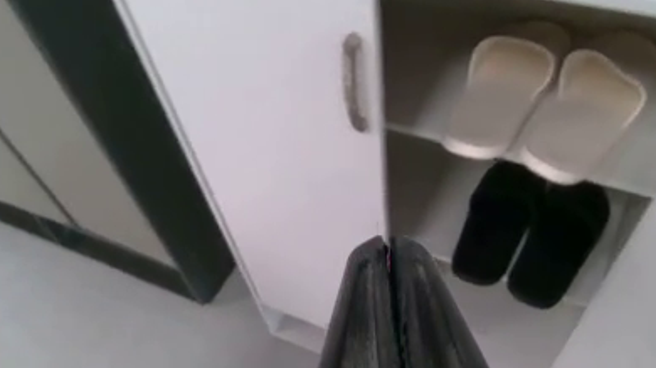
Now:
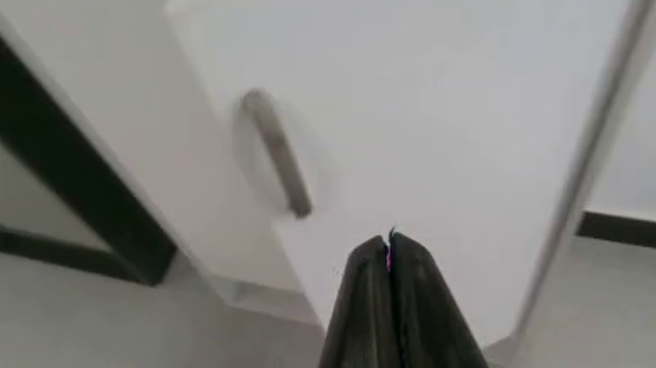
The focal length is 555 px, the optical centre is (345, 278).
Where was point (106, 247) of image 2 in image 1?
[170, 262]
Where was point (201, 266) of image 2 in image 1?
[257, 295]
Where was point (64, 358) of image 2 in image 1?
[110, 357]
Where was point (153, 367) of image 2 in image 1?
out of view
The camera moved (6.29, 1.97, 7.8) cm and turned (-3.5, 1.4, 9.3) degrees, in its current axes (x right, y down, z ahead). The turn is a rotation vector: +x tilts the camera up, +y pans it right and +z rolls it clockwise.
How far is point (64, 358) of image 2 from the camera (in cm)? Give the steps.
In image 1: (110, 357)
Lens distortion: small
With the camera's turn undone = (110, 357) rotated by (3.5, -1.4, -9.3) degrees = (109, 361)
Disparity in x = 109 - 64 = 45 px
Pixels from centre = 109 - 345 = -236 px
Depth = (focal length * move right - pixels from centre * move ahead) / disparity = (555 * 6.29 - (-236) * 7.8) / 45 = (3490.95 - (-1840.8)) / 45 = 5331.75 / 45 = 118.5 cm
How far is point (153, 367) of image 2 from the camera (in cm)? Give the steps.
In image 1: out of view, so can't triangulate
Depth ≈ 113.0 cm
